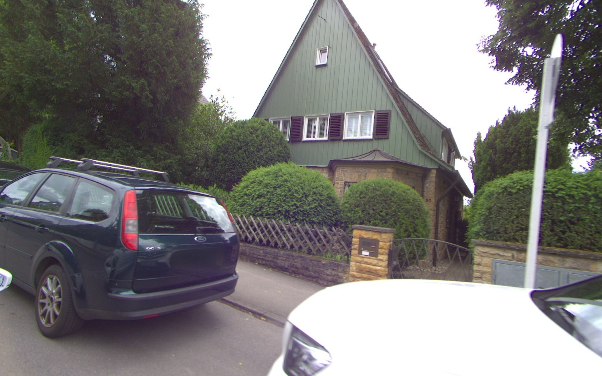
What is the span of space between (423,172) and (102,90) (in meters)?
11.2

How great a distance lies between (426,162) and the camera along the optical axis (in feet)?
34.4

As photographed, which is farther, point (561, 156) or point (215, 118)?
point (215, 118)

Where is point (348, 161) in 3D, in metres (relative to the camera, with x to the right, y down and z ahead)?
(1.54, -1.13, 10.31)

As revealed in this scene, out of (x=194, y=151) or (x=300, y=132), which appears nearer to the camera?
(x=300, y=132)

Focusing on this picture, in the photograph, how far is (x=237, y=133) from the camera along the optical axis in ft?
36.9

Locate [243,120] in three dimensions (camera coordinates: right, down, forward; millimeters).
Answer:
(-2238, -2756, 11695)

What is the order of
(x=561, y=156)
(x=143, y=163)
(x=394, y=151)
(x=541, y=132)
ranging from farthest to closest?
(x=561, y=156)
(x=394, y=151)
(x=143, y=163)
(x=541, y=132)

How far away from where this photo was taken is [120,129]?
35.7 ft

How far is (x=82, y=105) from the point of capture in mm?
11799

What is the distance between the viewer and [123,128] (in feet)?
35.8

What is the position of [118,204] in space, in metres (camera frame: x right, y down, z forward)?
(-1.58, 0.07, 2.68)

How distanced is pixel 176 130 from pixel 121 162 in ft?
6.97

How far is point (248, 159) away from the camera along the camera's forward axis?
10.9 metres

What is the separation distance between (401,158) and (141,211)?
968 cm

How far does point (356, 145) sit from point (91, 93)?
9.97m

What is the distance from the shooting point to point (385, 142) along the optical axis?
1127 centimetres

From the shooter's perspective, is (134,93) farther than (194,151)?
No

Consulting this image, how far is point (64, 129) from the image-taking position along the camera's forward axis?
13063 millimetres

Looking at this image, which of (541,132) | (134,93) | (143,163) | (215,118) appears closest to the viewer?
(541,132)

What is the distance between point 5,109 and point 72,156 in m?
13.2

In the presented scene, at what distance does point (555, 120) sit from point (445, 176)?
9.84 meters

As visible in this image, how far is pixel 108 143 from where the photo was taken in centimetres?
1088
